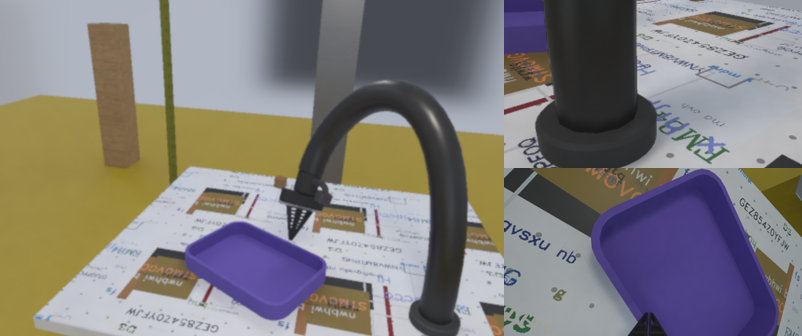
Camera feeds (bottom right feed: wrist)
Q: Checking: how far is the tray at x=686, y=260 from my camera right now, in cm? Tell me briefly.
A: About 19.7 cm.
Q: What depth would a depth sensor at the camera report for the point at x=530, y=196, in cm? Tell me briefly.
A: 13.6 cm from the camera.
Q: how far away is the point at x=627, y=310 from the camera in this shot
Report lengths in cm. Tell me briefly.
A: 16.6 cm, roughly.
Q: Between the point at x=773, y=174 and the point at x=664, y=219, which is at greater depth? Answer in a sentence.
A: The more distant is the point at x=773, y=174.
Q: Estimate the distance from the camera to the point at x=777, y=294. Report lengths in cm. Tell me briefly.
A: Approximately 27.8 cm.
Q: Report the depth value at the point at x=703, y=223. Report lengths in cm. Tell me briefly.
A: Close to 21.3 cm.
